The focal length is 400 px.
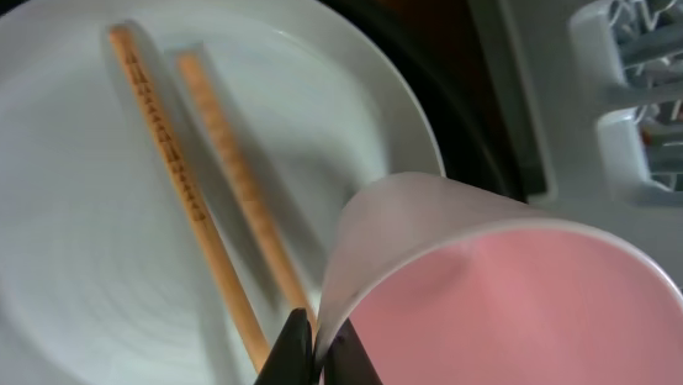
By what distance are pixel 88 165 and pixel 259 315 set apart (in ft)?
0.28

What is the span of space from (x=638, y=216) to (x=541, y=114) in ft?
0.18

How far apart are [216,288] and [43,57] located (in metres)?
0.10

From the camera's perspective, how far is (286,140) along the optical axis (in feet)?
0.54

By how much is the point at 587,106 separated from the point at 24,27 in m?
0.20

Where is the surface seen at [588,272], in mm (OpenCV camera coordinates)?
(67, 21, 111)

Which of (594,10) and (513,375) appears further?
(594,10)

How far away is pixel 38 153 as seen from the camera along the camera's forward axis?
0.429ft

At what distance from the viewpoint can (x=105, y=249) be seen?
0.14 metres

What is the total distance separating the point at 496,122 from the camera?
0.662 feet

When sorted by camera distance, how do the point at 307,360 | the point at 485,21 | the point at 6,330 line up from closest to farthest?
the point at 307,360
the point at 6,330
the point at 485,21

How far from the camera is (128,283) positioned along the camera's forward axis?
14.3 centimetres

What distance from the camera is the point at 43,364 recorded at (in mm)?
133

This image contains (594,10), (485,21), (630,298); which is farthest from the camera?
(485,21)

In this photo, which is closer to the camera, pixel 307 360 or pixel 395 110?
pixel 307 360

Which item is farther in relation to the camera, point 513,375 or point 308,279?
point 308,279

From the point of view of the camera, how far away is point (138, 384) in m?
0.14

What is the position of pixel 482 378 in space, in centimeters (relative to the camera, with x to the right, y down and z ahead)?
(4.5, 6.0, 13.1)

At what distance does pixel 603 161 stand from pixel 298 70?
0.13m

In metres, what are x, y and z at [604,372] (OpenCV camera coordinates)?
(0.072, 0.049, 0.113)

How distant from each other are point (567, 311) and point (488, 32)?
0.417ft

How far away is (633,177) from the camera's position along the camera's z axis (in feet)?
0.51

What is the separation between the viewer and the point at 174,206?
0.15 m
